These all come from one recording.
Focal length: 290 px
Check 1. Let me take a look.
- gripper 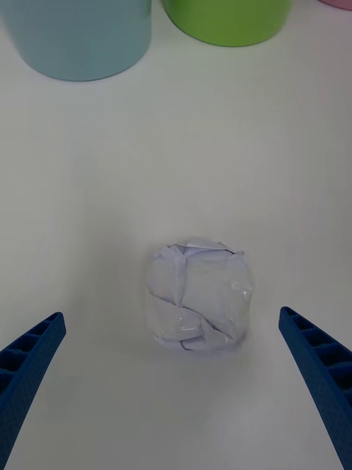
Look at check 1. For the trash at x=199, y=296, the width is 6.5 centimeters.
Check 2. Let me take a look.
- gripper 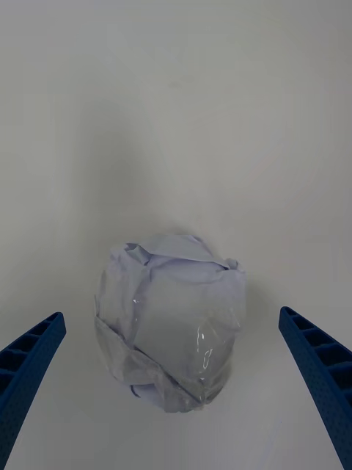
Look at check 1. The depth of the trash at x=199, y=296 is 16.6 centimeters.
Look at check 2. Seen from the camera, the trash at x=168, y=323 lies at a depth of 11.4 centimeters.
